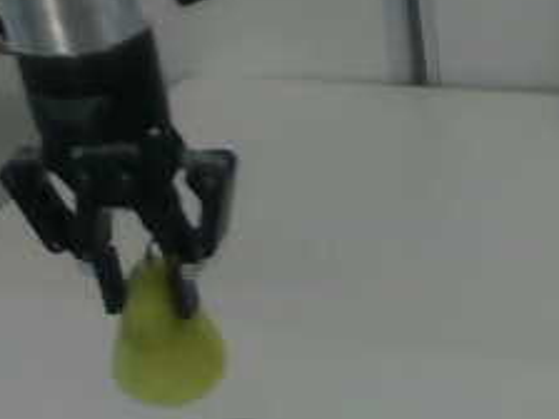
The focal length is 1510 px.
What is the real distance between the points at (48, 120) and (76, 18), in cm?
6.8
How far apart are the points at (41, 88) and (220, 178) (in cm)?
10.7
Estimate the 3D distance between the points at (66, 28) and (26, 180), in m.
0.128
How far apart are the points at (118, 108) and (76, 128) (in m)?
0.025
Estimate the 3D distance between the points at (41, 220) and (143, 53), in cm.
13.2
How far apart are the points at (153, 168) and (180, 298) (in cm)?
8.6
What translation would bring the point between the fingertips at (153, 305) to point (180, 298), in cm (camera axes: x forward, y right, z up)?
-2.3, 2.0, 0.3
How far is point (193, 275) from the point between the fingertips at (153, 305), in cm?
4.3
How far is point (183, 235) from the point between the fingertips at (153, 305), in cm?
5.9
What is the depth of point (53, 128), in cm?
81.5
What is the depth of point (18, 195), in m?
0.877
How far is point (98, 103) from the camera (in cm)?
80.1
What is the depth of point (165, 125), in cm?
83.5
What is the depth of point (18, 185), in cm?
87.3
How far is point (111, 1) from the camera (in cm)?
77.0
